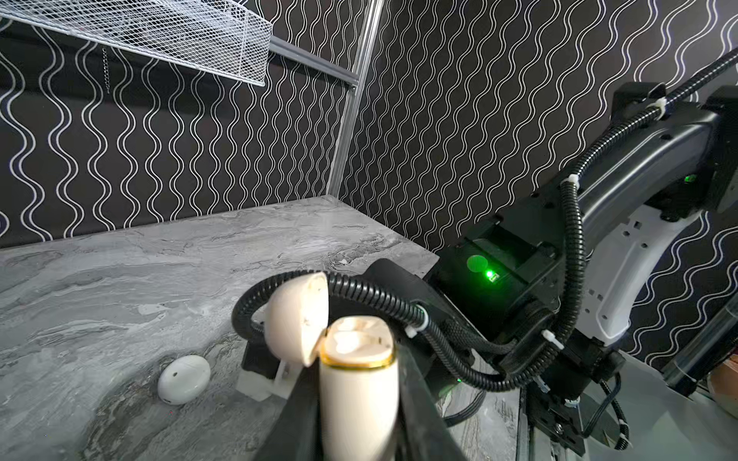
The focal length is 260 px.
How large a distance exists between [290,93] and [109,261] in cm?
55.1

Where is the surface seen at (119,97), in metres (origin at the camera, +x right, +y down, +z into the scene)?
(-0.433, -0.195, 0.458)

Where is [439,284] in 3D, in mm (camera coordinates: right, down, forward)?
(65, 54, 218)

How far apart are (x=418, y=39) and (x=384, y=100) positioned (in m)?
0.190

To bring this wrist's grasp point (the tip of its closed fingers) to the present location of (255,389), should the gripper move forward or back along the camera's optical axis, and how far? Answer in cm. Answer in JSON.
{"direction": "forward", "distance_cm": 11.5}

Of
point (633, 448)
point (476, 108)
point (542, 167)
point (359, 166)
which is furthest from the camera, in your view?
point (359, 166)

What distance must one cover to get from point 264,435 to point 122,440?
128 millimetres

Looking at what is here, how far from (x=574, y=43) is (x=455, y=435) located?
0.760 m

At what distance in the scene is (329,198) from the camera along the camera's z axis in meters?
0.968

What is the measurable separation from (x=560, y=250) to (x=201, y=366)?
0.379 meters

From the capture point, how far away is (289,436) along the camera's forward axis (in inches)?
2.39

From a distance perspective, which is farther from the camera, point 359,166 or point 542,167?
point 359,166

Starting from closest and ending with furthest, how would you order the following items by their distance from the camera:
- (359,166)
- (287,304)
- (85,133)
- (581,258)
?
(287,304) → (581,258) → (85,133) → (359,166)

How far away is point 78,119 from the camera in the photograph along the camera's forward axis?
1.404ft

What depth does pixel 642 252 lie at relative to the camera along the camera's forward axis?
0.300 m

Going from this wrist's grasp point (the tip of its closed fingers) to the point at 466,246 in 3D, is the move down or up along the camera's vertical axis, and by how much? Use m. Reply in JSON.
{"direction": "up", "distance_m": 0.026}

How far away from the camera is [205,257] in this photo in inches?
19.47

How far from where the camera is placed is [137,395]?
0.277m

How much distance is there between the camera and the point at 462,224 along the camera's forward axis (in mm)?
782

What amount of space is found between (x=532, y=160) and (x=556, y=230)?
1.836 ft

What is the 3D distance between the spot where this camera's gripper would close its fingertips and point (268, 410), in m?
0.284

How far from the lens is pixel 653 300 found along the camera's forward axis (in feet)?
1.888

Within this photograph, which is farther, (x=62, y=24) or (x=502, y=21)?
(x=502, y=21)

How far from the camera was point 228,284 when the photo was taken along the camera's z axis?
451mm

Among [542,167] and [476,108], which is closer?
[542,167]

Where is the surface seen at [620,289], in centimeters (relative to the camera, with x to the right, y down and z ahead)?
(32.3, 8.8, 32.4)

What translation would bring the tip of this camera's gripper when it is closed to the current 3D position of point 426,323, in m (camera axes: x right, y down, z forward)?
(0.036, 0.005, 0.049)
